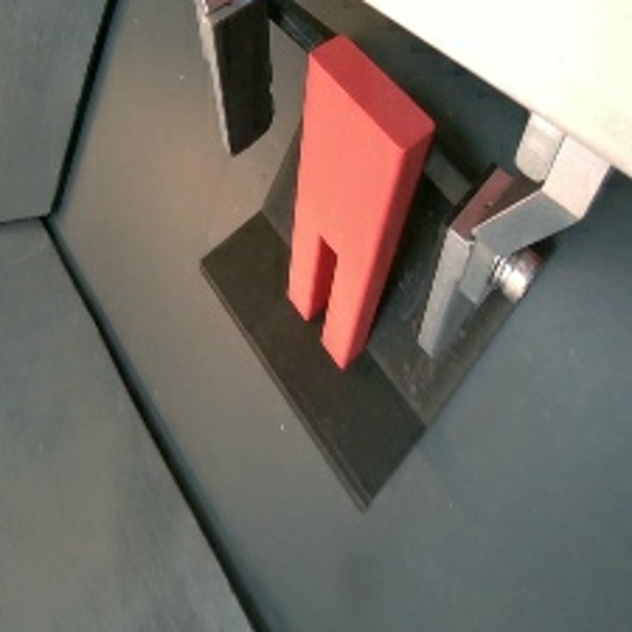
What's the camera's distance to the surface at (554, 504)? -> 179 mm
camera to the surface at (408, 453) distance pls -> 210 mm
Judging by depth only, is the surface at (380, 60) nearer to the viewer than the surface at (346, 276)? -> no
Would the surface at (554, 470) be more than 100 mm from the camera in this shot? -> yes
What distance is there between the surface at (554, 504) and the surface at (380, 60)? -> 162 mm
